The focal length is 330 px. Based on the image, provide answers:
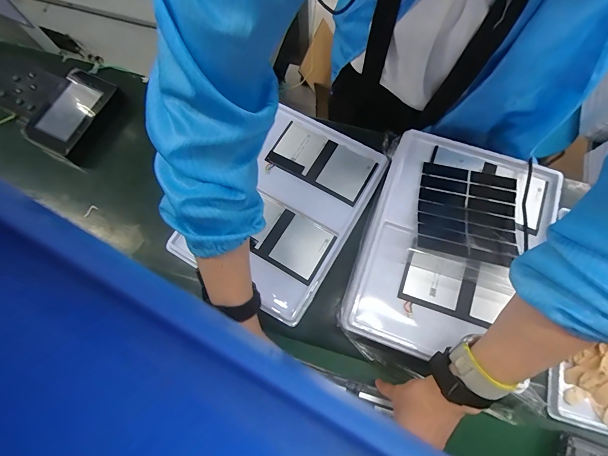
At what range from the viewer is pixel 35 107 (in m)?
0.637

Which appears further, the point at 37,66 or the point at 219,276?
the point at 37,66

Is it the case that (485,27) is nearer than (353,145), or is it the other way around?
(485,27)

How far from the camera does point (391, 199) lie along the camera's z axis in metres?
0.503

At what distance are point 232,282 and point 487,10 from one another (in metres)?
0.408

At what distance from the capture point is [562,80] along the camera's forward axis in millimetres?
439

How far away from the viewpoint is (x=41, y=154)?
650 millimetres

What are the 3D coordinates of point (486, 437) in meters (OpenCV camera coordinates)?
(0.289, 0.331, 0.529)

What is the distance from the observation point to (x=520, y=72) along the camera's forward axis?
42.4 cm

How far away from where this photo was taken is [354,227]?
55.8cm

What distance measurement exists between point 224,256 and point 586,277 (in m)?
0.316

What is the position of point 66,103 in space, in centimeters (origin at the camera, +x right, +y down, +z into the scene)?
(-47.0, -24.5, 66.1)

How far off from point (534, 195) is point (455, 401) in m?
0.334

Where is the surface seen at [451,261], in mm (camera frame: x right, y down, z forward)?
(210, 48, 475)

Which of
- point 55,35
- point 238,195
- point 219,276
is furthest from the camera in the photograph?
point 55,35

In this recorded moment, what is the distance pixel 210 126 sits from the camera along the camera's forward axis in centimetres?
28.9

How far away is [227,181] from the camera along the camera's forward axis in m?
0.317

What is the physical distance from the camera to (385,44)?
0.477 metres

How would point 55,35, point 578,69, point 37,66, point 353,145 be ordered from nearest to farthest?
point 578,69 < point 353,145 < point 37,66 < point 55,35

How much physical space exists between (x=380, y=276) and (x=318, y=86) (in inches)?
36.66

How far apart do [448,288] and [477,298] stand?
0.140ft

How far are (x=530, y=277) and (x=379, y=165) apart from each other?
0.320m

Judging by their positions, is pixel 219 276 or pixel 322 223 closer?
pixel 219 276
